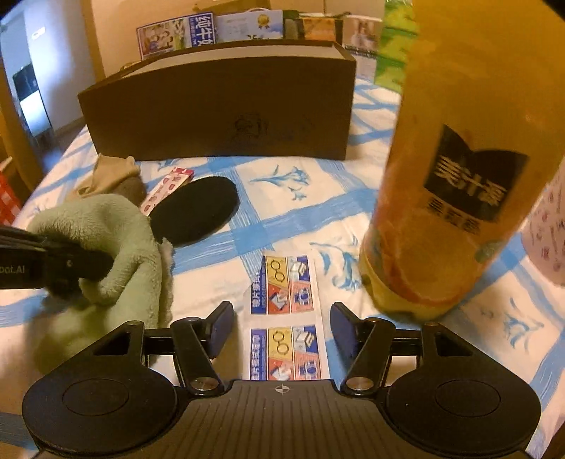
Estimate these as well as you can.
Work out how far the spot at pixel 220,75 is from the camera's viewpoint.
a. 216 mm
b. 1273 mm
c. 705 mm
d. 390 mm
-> a. 216 mm
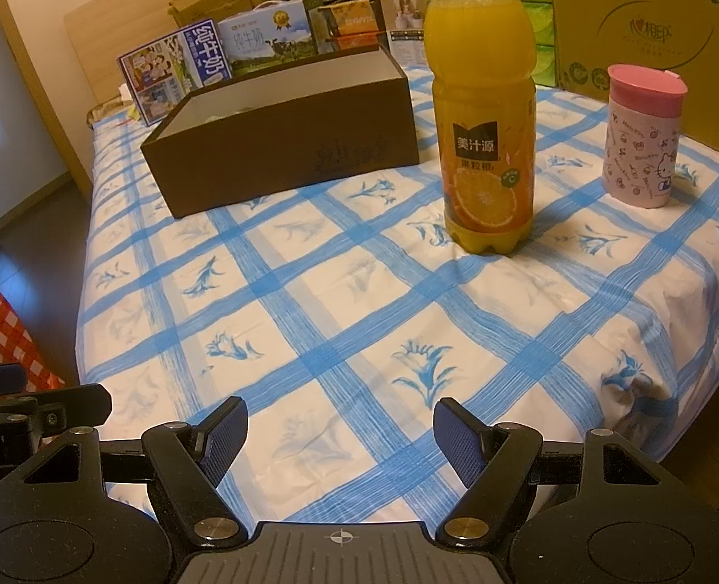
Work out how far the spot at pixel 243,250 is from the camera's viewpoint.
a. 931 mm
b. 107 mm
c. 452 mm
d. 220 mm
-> c. 452 mm
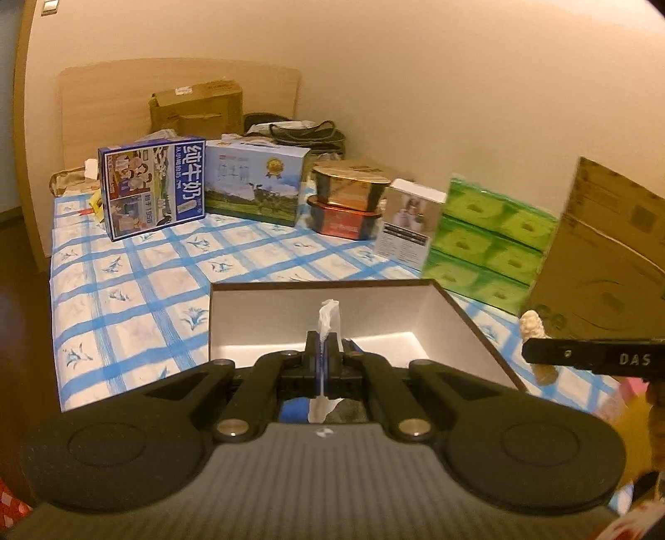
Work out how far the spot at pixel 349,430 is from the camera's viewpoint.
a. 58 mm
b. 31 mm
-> a. 58 mm
